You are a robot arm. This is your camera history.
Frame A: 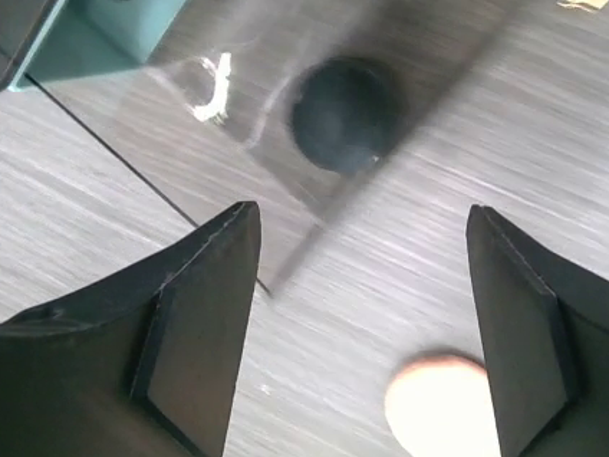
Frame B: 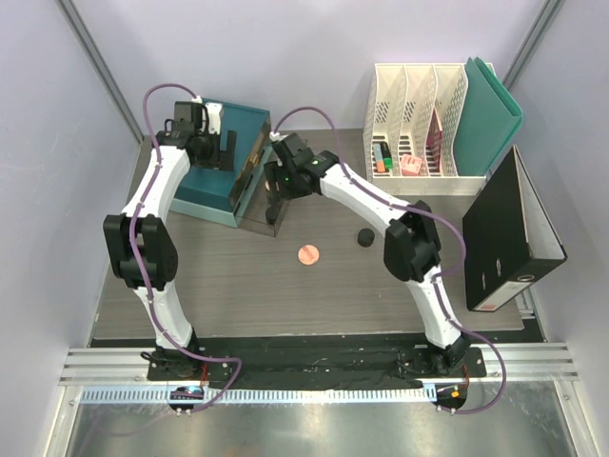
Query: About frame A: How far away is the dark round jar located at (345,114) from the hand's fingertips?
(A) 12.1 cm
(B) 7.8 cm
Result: B
